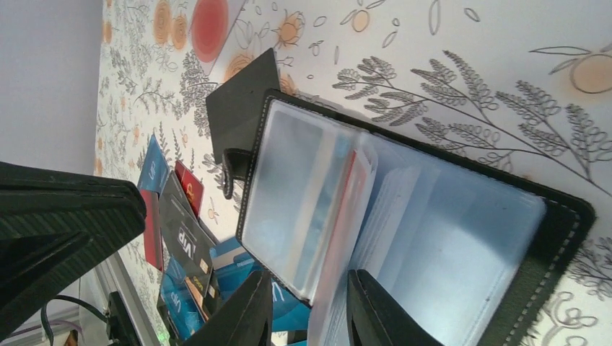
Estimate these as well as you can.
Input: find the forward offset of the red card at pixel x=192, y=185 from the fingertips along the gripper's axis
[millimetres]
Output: Close to 162 millimetres.
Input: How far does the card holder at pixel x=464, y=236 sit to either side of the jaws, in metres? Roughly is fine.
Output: Close to 0.05 metres right.
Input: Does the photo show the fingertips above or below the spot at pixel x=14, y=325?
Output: In the photo, the fingertips are above the spot at pixel x=14, y=325.
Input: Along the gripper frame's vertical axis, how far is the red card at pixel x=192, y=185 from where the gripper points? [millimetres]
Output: For the arm to point straight at the red card at pixel x=192, y=185, its up/down shift in the gripper's own frame is 50 millimetres down.
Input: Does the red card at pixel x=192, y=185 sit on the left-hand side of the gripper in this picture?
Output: Yep
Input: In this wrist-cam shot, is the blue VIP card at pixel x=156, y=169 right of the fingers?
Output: Nope
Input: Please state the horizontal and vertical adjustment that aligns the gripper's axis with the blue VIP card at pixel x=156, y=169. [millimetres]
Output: The gripper should go 165 millimetres left and 60 millimetres down.
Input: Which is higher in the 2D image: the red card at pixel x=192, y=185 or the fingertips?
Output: In the 2D image, the red card at pixel x=192, y=185 appears higher than the fingertips.
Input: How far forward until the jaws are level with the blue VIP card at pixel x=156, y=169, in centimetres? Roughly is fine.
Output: 22 centimetres in the pointing direction.
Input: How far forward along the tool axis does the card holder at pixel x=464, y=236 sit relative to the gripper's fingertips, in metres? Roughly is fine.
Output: Estimated 0.02 metres.
